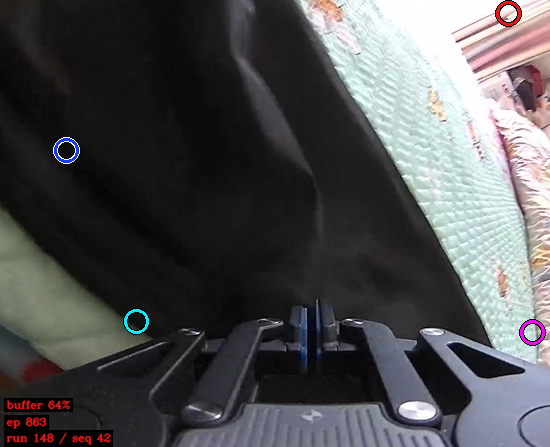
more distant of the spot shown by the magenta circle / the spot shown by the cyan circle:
The spot shown by the magenta circle.
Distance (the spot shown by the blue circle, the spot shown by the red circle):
262 centimeters.
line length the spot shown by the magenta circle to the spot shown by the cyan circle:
96 centimeters.
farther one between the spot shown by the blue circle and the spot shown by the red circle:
The spot shown by the red circle.
